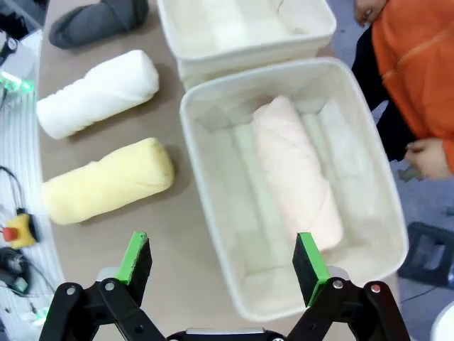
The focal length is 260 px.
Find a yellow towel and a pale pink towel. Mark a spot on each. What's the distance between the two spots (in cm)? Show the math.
Yellow towel: pixel (136, 172), depth ≈ 33.1 cm
Pale pink towel: pixel (301, 191), depth ≈ 32.3 cm
Difference across the image ≈ 21.9 cm
Depth difference = 33.1 - 32.3 = 0.8 cm
Distance = √(difference across the image² + depth difference²) = √(21.9² + 0.8²) = 21.9 cm
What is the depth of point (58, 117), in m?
0.346
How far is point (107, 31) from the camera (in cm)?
38.8
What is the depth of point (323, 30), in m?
0.297
